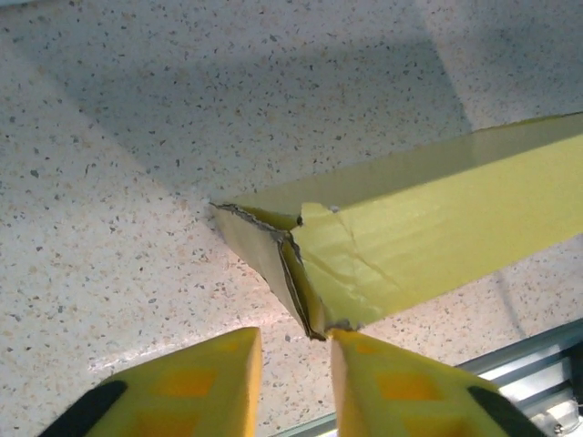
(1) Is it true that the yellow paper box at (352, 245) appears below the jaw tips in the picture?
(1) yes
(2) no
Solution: (2)
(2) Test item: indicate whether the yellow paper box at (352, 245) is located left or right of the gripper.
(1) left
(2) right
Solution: (2)
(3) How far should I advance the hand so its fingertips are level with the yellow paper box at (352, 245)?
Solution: 1.3 centimeters
